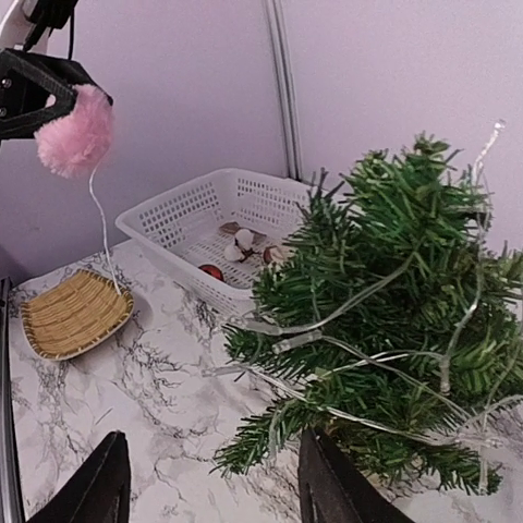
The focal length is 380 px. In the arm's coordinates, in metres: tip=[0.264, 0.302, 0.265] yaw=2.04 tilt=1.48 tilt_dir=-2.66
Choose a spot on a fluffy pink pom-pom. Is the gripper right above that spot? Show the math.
Fluffy pink pom-pom: at (73, 142)
Going straight down, the gripper lands: below the picture
Error right in the picture ≈ -0.076 m
Error up in the picture ≈ 0.166 m
Picture right, in the arm's axes = (cos(yaw), sin(yaw)) = (cos(2.04), sin(2.04)) = (-0.452, 0.892)
Picture up, in the arm's axes = (-sin(yaw), cos(yaw)) = (-0.892, -0.452)
Move = error right × picture right + error up × picture up = -0.076 × (-0.452, 0.892) + 0.166 × (-0.892, -0.452) = (-0.114, -0.143) m
Target = tip + move = (0.264, 0.302) + (-0.114, -0.143) = (0.150, 0.159) m
Distance to move = √((-0.114)² + (-0.143)²) = 0.183 m
Lined up (within 0.02 m)? 0.183 ≥ 0.02, so no
